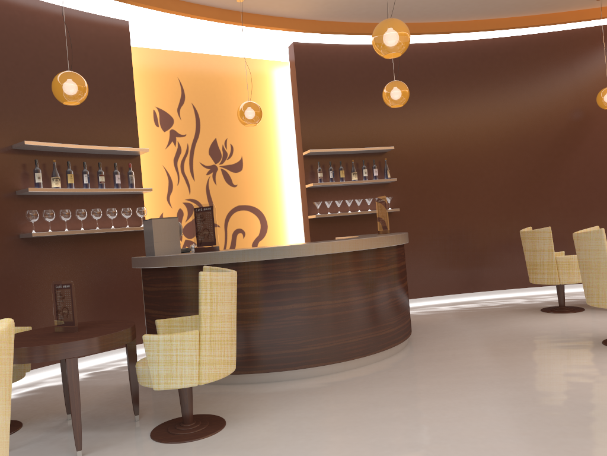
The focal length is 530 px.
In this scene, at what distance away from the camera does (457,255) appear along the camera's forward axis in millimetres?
7691

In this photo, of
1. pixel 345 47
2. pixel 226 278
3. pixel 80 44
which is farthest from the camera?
pixel 345 47

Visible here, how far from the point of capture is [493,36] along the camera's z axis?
7905 mm

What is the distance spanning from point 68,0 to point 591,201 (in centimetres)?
728

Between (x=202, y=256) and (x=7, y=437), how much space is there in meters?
2.78

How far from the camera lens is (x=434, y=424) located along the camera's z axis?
10.2 feet

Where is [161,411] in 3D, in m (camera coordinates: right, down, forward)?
(-1.02, 1.32, 3.79)

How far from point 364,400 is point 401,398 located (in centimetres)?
26

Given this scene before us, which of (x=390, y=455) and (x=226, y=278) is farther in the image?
(x=226, y=278)

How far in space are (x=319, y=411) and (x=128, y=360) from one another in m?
1.34

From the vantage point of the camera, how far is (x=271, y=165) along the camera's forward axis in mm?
7790

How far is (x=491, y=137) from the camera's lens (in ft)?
25.4

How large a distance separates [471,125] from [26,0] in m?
5.85

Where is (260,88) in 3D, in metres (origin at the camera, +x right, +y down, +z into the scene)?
(-0.63, -2.05, 7.76)

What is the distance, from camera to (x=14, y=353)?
9.88ft

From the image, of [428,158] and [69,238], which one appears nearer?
[69,238]

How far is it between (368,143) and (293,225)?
64.6 inches

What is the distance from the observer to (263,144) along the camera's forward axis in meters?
7.74

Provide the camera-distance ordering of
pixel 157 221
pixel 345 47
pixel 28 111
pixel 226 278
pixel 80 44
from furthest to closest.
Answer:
1. pixel 345 47
2. pixel 80 44
3. pixel 28 111
4. pixel 157 221
5. pixel 226 278

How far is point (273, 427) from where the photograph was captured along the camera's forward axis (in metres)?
3.27

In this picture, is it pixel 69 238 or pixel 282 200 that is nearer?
pixel 69 238

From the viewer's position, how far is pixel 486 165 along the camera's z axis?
773 cm

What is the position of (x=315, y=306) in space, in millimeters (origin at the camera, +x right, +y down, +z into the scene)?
(100, 645, 4318)
